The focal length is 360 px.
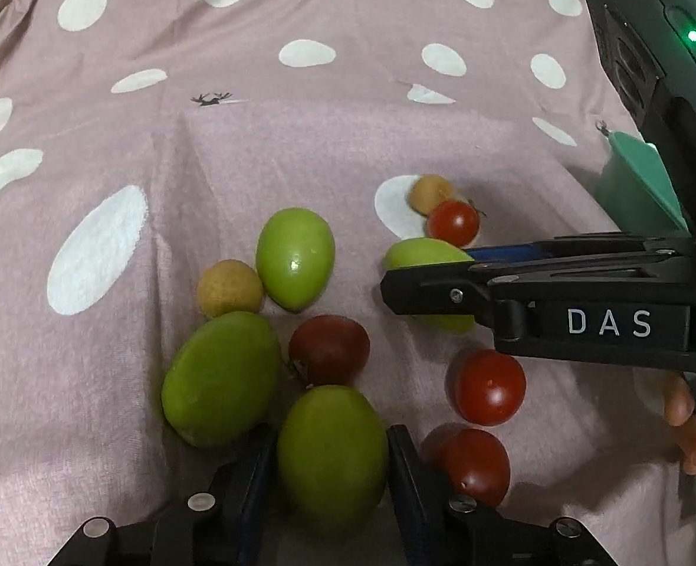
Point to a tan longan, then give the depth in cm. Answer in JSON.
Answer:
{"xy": [228, 289], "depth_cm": 13.1}

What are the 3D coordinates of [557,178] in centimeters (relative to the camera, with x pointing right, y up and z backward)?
(15.9, 8.5, -23.7)

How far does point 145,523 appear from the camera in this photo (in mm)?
60

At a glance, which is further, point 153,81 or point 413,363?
point 153,81

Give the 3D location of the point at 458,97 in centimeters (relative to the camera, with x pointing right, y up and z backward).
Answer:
(13.2, 22.7, -38.4)

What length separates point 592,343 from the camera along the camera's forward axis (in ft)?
0.21

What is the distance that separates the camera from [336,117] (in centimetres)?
23.9

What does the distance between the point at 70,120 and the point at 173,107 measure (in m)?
0.12

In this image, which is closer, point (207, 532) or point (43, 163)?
point (207, 532)

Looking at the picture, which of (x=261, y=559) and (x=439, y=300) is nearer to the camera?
(x=261, y=559)

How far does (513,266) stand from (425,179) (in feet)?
0.43

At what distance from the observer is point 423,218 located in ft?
0.70

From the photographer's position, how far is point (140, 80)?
0.33m

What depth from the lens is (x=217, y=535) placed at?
6.0cm

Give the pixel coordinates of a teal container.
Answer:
(636, 186)

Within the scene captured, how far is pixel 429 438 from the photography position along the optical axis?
0.414 feet

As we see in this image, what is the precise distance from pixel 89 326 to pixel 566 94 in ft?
2.22

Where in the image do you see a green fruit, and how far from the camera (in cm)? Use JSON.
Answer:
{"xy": [331, 457], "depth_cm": 8.7}

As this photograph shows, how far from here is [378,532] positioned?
9.0 cm

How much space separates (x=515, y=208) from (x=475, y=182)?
35 millimetres
